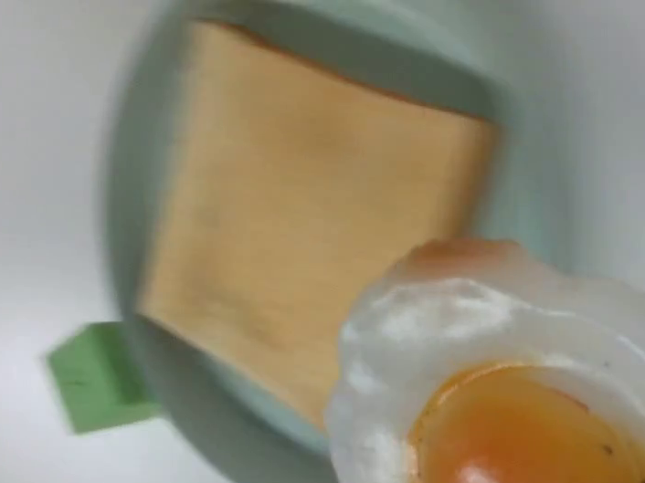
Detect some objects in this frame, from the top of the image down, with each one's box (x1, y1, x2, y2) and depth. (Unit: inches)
bread slice: [140, 22, 497, 426]; 10.7 in
green block: [47, 322, 157, 434]; 12.4 in

